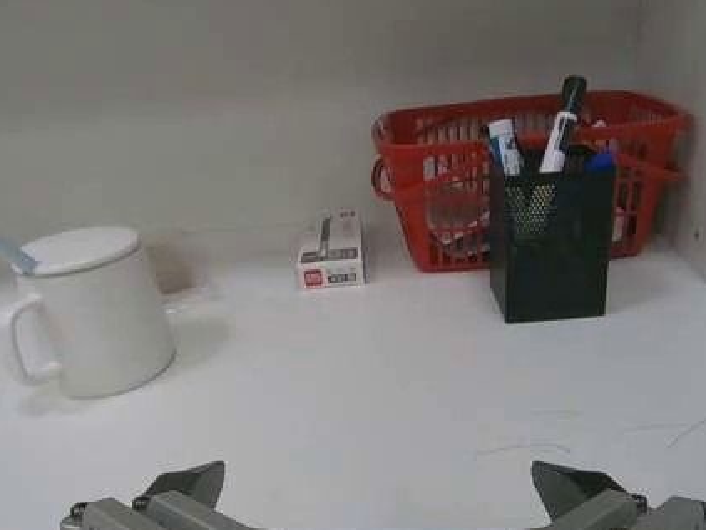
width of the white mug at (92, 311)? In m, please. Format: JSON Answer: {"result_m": 0.104}
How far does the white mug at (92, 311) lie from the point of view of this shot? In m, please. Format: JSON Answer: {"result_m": 0.427}
